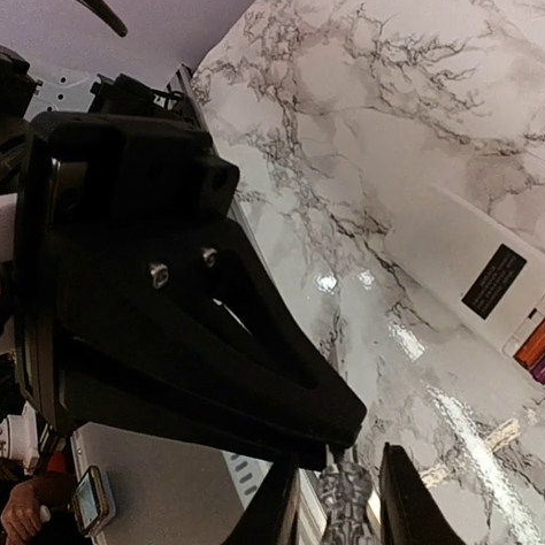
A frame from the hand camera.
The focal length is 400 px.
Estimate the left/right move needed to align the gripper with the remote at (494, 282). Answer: right 0.081 metres
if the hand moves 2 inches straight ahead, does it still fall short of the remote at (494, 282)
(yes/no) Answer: yes
